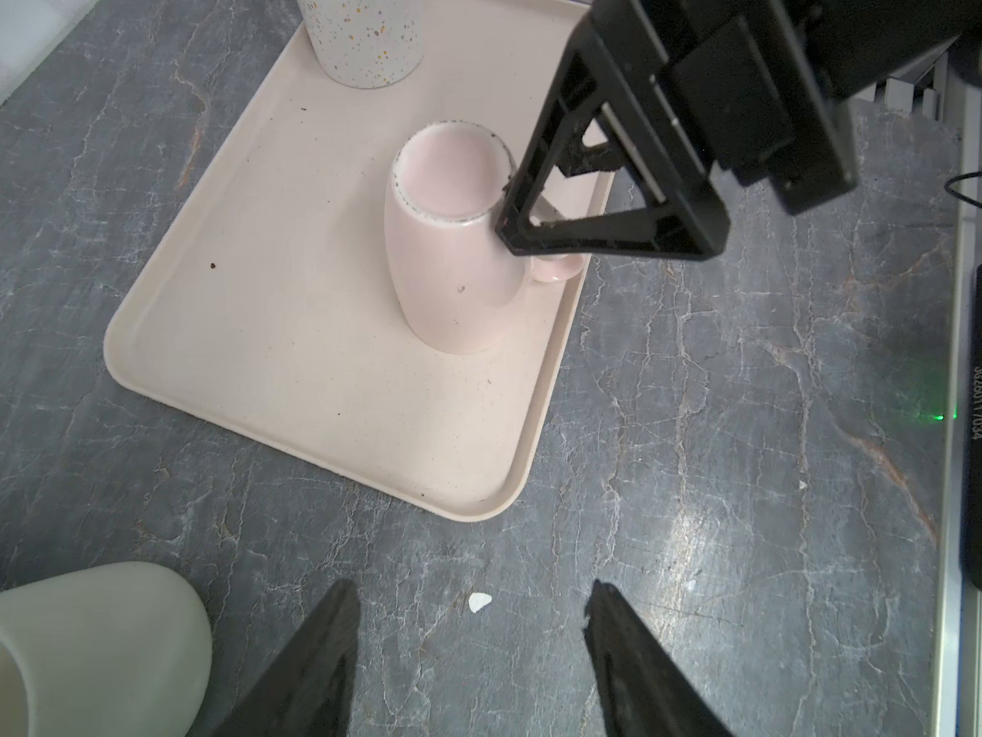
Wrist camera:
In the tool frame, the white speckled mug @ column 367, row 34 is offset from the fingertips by 2.9 in to the left, 5.9 in up and 11.5 in forward.
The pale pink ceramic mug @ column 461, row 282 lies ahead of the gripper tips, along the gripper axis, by 5.1 in.
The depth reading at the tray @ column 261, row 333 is 10.4 in.
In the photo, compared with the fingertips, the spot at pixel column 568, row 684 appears lower.
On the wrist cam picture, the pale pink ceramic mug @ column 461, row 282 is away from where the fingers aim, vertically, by 1.3 in up.
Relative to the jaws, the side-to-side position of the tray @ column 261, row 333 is 5.3 in to the left.
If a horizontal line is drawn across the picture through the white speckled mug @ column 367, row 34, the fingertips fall below it.
